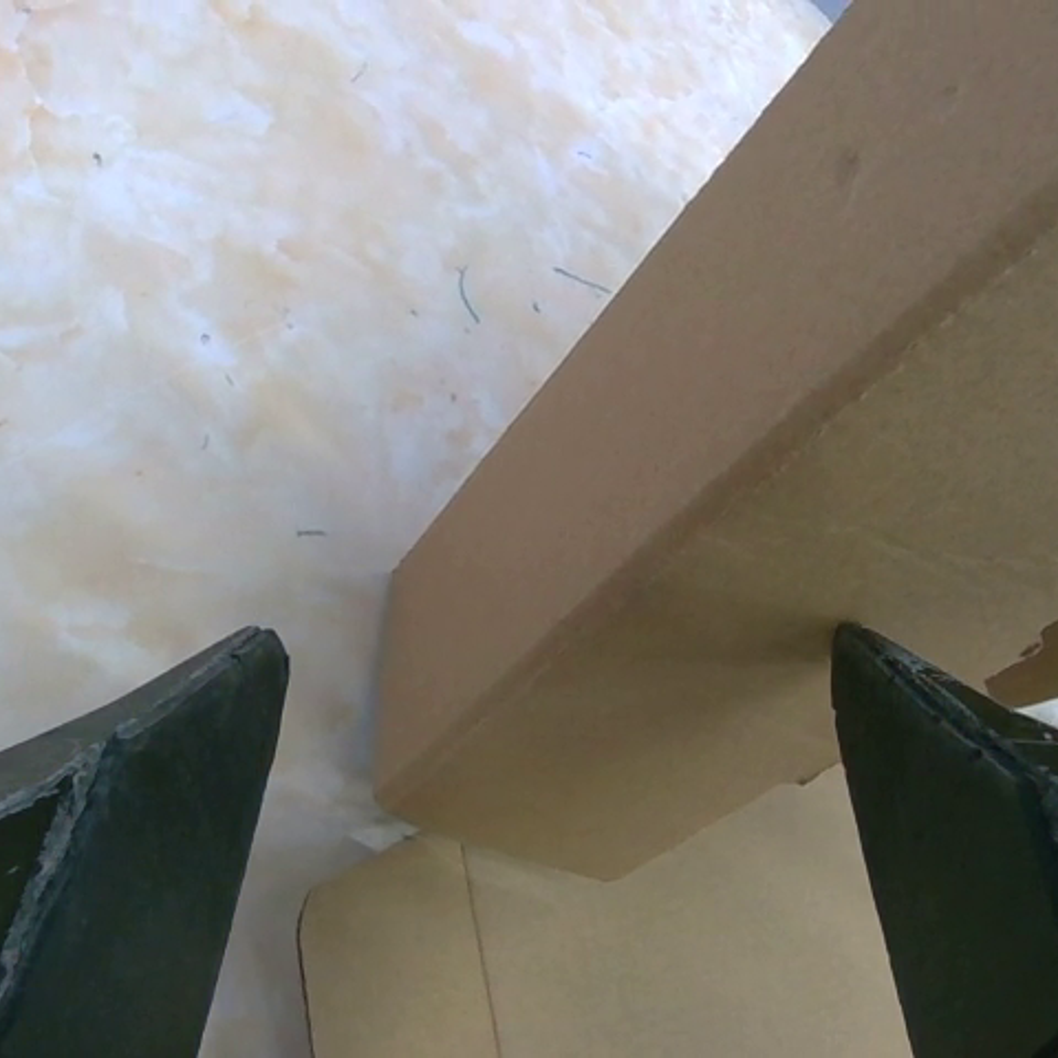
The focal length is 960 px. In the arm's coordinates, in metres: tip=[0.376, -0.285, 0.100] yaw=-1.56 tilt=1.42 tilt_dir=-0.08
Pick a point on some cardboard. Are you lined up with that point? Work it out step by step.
Cardboard: pixel (988, 406)
Where the gripper would land, going straight down: (502, 686)
Offset right in the picture ≈ 0.022 m
Offset up in the picture ≈ 0.013 m
Picture right, in the arm's axes = (cos(yaw), sin(yaw)) = (cos(-1.56), sin(-1.56)) = (0.011, -1.000)
Picture up, in the arm's axes = (-sin(yaw), cos(yaw)) = (1.000, 0.011)
Move = offset right × picture right + offset up × picture up = 0.022 × (0.011, -1.000) + 0.013 × (1.000, 0.011) = (0.013, -0.022) m
New position = tip + move = (0.376, -0.285) + (0.013, -0.022) = (0.389, -0.307) m
Distance to move = √(0.013² + (-0.022)²) = 0.026 m
Lined up (within 0.02 m)? 0.026 ≥ 0.02, so no
